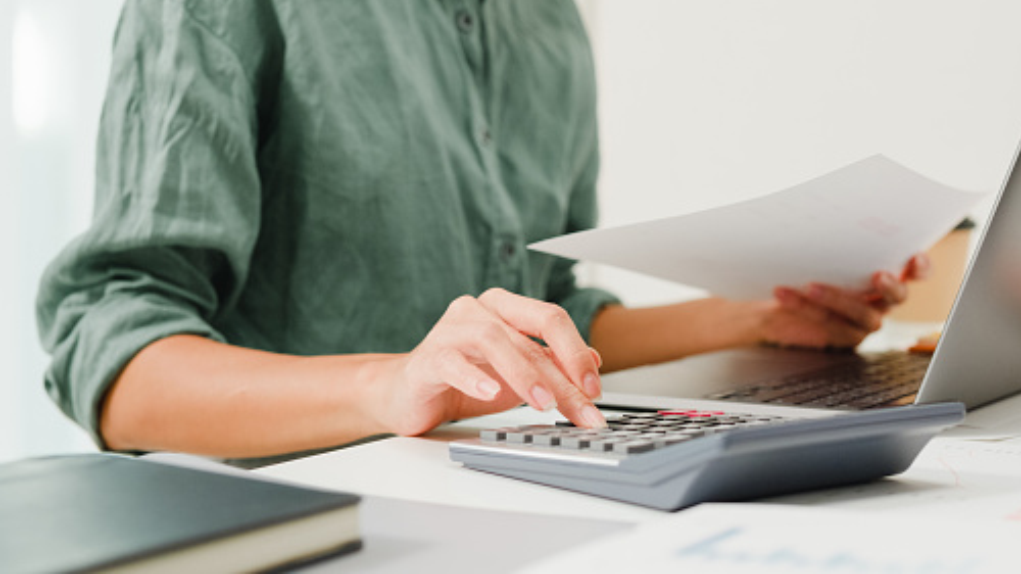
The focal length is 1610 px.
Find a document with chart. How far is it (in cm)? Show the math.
Position in the image: (787, 233)
Endpoints: (529, 246), (979, 197)
Size in the image = sqrt((979 - 529)^2 + (246 - 197)^2) = 453 px
True size ≈ 23.6 cm
Distance = focal length * true size / size in the image = 1610 * 23.6 / 453 = 83.9 cm
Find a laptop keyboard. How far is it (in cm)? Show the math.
Position in the image: (842, 385)
Endpoints: (707, 397), (924, 374)
Size in the image = sqrt((924 - 707)^2 + (397 - 374)^2) = 218 px
True size ≈ 11.6 cm
Distance = focal length * true size / size in the image = 1610 * 11.6 / 218 = 85.7 cm
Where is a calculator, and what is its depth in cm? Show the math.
Position in the image: (707, 452)
Endpoints: (454, 460), (960, 419)
Size in the image = sqrt((960 - 454)^2 + (460 - 419)^2) = 508 px
True size ≈ 19.7 cm
Distance = focal length * true size / size in the image = 1610 * 19.7 / 508 = 62.4 cm
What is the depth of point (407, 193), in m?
1.006
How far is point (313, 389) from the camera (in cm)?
78.5
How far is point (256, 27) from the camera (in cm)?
94.5
